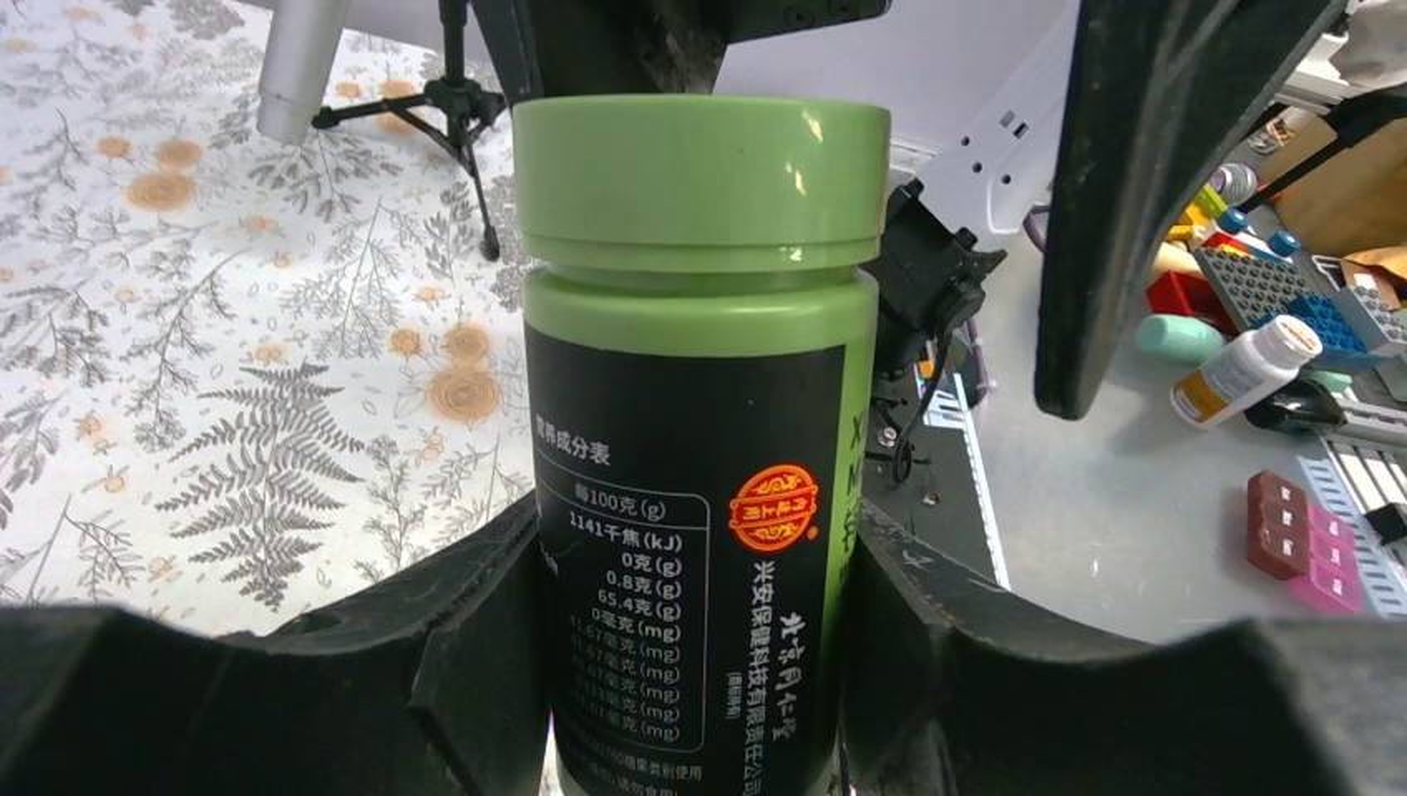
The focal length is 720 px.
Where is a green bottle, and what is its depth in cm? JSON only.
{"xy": [701, 199], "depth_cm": 7.6}
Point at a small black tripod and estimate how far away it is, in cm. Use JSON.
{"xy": [472, 106], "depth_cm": 53.9}
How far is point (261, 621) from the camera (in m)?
0.361
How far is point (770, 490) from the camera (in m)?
0.089
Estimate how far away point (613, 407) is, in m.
0.086
